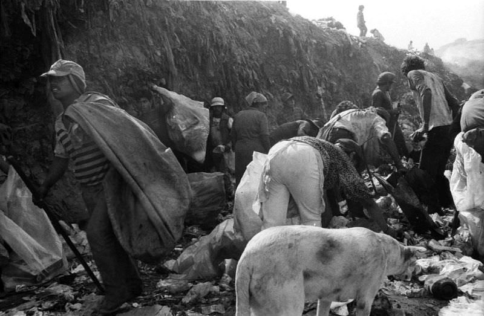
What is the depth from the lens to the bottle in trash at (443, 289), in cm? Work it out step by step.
Edge pixels: (424, 287), (457, 287)
True size across the line of sight: about 23.5 cm
Size in the image = 457 - 424 = 33 px
Focal length: about 410 px
Depth = focal length * true size / size in the image = 410 * 23.5 / 33 = 292.0 cm
